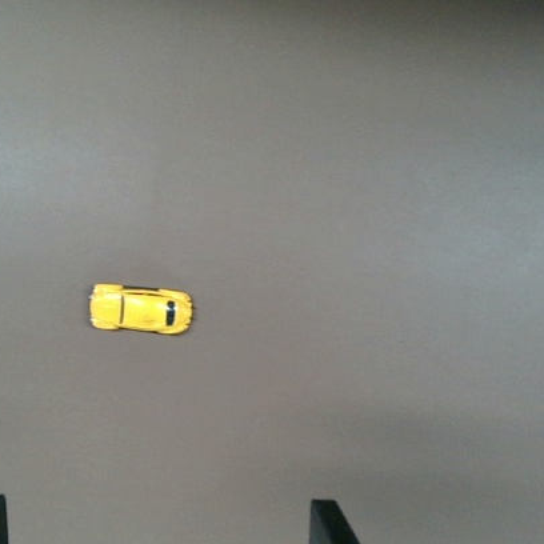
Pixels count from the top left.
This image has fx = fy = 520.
hmm, the car located at 142,308... left of my hand or right?
Answer:
Left.
Ignoring left-right and up-down, how far ahead of the fingers along the approach axis is the car located at 142,308?
Answer:
37.1 centimetres more.
